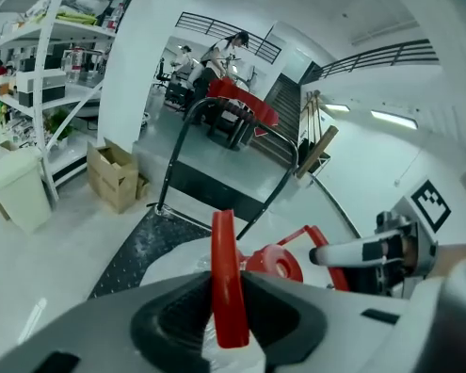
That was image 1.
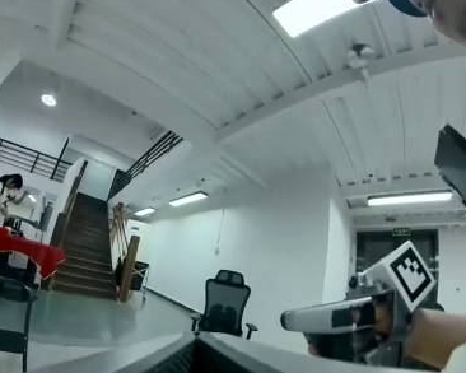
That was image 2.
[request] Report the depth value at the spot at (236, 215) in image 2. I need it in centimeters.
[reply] The depth is 343 cm.
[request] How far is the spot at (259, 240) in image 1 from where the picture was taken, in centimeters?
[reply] Approximately 124 cm.
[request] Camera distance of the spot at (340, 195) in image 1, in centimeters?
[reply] I'd estimate 297 cm.
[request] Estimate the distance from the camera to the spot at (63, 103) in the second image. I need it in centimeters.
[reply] The spot at (63, 103) in the second image sits about 515 cm away.
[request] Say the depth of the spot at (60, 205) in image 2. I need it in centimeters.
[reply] Looks like 240 cm.
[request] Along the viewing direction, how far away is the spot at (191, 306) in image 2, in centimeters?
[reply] The camera is 311 cm from the spot at (191, 306) in image 2.
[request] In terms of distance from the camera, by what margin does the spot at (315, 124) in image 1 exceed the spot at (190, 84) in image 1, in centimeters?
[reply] The spot at (315, 124) in image 1 sits 137 cm further back.
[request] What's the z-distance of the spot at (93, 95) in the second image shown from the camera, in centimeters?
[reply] Estimated at 533 cm.
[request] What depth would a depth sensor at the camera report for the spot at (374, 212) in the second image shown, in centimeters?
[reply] Depth: 373 cm.
